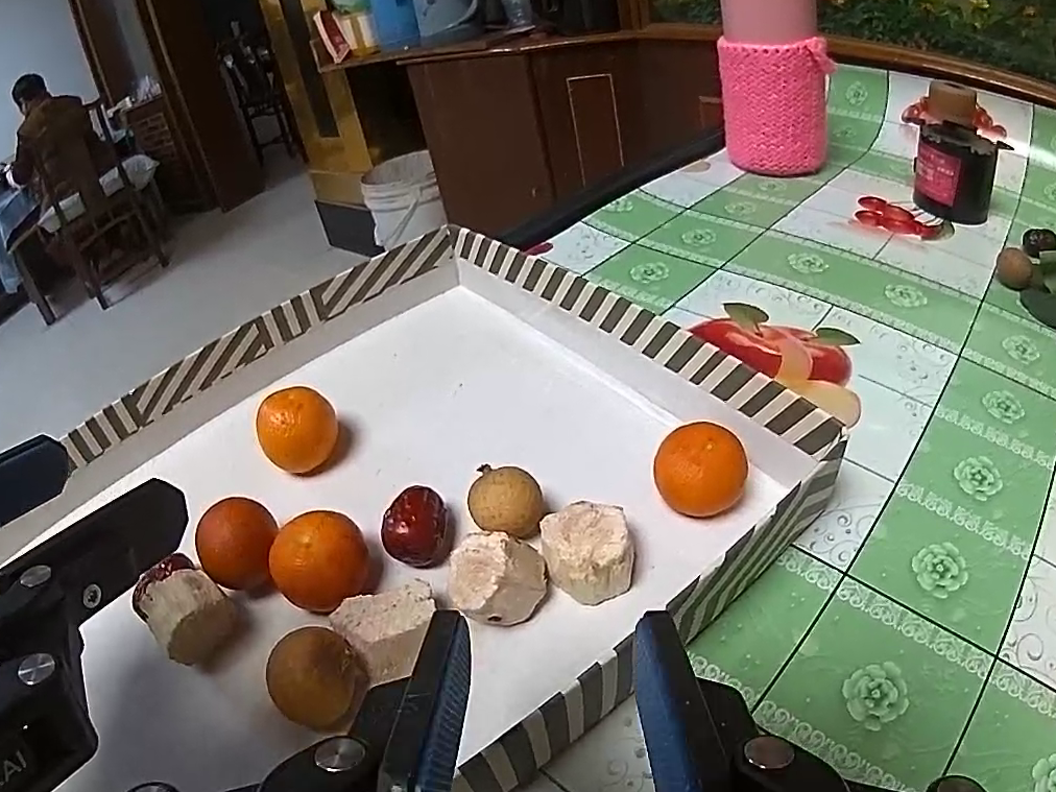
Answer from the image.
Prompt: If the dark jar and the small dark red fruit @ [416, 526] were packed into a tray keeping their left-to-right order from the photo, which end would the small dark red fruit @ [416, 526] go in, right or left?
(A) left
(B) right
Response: (A)

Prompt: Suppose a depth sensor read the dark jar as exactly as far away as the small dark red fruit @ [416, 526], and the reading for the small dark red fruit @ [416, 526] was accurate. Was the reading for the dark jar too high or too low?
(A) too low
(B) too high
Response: (A)

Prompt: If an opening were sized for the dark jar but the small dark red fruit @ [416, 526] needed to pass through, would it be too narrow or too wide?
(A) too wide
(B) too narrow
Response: (A)

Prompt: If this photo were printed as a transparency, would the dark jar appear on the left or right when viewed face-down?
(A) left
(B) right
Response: (A)

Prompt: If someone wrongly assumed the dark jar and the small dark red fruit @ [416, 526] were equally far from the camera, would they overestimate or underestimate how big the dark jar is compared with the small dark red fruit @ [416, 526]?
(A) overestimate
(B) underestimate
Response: (B)

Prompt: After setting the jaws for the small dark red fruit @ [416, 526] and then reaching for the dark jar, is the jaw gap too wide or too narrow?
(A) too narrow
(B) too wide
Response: (A)

